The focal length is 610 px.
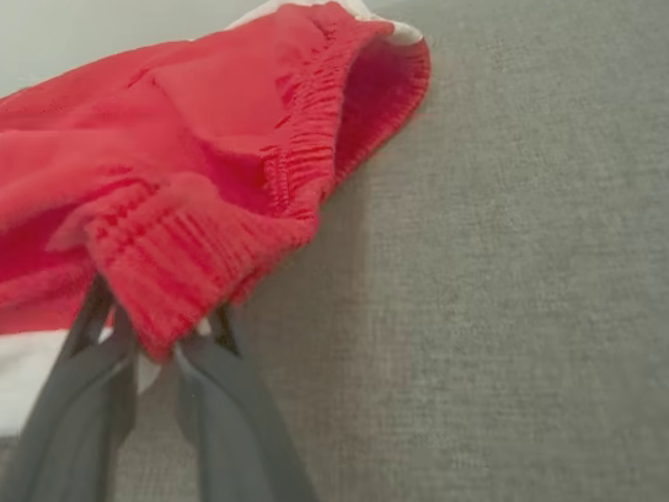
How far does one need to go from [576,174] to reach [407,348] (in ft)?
0.23

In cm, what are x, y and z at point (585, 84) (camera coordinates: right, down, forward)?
(7.6, -5.2, 20.8)

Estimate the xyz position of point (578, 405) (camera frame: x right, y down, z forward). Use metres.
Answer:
(0.050, 0.032, 0.147)

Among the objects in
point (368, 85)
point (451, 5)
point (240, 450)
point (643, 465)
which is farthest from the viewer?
point (451, 5)

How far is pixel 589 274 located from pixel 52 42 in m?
0.47

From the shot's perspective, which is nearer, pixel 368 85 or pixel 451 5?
pixel 368 85

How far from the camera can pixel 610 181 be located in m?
0.18

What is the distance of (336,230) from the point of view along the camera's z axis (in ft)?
0.62

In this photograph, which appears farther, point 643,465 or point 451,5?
point 451,5

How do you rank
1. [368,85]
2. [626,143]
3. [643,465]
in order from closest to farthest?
[643,465]
[626,143]
[368,85]

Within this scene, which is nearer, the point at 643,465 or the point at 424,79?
the point at 643,465

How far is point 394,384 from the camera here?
15.7cm

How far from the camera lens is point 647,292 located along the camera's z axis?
16.0cm

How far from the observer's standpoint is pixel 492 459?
5.64 inches

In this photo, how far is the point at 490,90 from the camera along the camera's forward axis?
0.711 ft

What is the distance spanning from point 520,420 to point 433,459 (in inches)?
0.81

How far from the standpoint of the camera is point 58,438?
0.206 feet

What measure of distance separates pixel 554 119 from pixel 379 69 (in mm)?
56

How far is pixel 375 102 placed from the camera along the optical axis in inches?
8.43

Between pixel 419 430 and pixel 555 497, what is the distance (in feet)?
0.09

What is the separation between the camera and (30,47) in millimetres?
474

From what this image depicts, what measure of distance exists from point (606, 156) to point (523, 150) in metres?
0.02

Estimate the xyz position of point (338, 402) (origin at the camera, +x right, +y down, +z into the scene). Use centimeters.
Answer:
(0.0, 3.7, 15.6)
